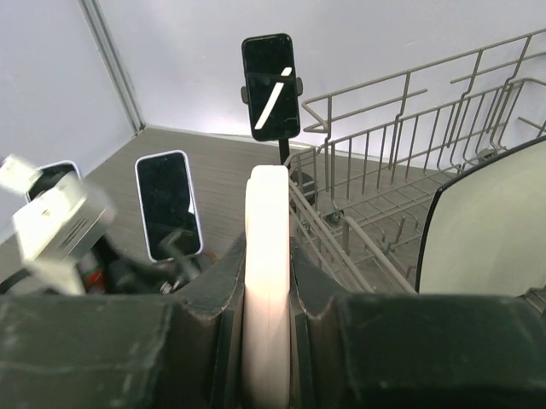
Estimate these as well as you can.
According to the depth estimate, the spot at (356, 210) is 57.6 cm from the camera.
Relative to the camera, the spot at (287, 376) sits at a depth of 8.4 cm.
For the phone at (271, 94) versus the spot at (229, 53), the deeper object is the spot at (229, 53).
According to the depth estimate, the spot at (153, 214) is 45.5 cm from the camera.
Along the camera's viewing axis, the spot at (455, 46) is 54.2 cm out.
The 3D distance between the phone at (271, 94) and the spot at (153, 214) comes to 24.1 cm.
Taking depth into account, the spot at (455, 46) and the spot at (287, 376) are 62.2 cm apart.
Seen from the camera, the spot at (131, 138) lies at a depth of 92.7 cm.
